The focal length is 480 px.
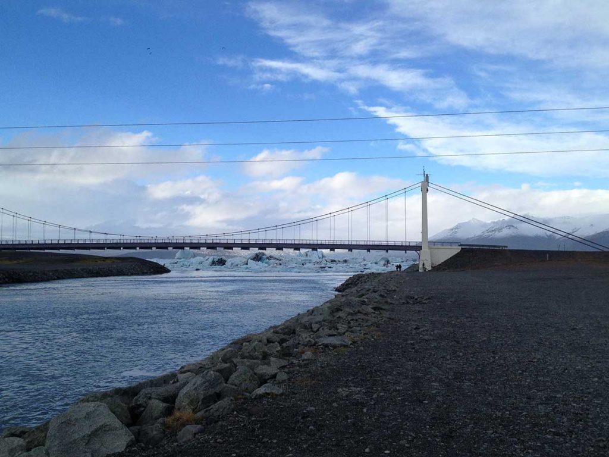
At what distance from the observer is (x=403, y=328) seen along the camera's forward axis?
10.9m

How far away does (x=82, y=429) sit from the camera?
15.4 ft

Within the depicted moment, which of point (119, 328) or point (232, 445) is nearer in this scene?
point (232, 445)

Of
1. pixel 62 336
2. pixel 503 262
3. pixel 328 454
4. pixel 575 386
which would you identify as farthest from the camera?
pixel 503 262

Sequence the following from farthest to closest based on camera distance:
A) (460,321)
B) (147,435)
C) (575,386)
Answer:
1. (460,321)
2. (575,386)
3. (147,435)

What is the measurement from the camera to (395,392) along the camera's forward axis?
5.65 metres

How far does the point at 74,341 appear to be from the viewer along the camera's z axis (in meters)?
14.2

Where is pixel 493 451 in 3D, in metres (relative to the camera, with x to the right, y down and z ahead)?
(1.53, 1.81, 3.93)

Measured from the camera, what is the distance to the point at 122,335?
612 inches

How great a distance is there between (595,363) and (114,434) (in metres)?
6.44

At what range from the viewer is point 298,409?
17.0 feet

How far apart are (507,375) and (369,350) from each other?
2.51 metres

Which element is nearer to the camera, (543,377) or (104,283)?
(543,377)

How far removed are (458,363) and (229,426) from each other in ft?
12.6

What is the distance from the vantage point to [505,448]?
399cm

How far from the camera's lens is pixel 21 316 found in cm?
2055

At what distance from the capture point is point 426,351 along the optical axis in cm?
809

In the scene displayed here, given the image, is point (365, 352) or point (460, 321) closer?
point (365, 352)

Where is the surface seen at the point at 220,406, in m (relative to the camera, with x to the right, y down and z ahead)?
(-0.91, 1.91, 5.22)

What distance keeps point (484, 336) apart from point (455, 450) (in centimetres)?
584

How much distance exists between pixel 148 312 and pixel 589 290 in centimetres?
1878

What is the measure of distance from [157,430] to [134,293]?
3277 cm

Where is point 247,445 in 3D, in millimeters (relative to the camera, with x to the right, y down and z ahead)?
(-500, 1888, 4219)
